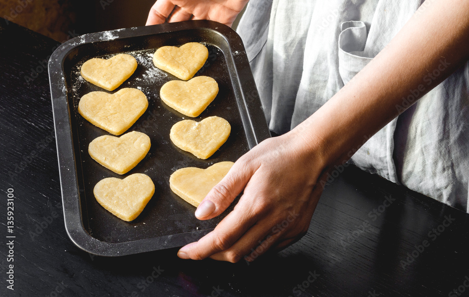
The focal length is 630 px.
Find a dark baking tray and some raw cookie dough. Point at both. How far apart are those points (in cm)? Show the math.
Dark baking tray: pixel (155, 123), depth ≈ 63.3 cm
Raw cookie dough: pixel (113, 109), depth ≈ 63.5 cm
Difference across the image ≈ 4.5 cm
Depth difference = 63.5 − 63.3 = 0.2 cm
Straight-line distance = √(difference across the image² + depth difference²) = √(4.5² + 0.2²) = 4.5 cm
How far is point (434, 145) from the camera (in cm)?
59.2
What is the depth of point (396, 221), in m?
0.569
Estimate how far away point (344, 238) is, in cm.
55.2
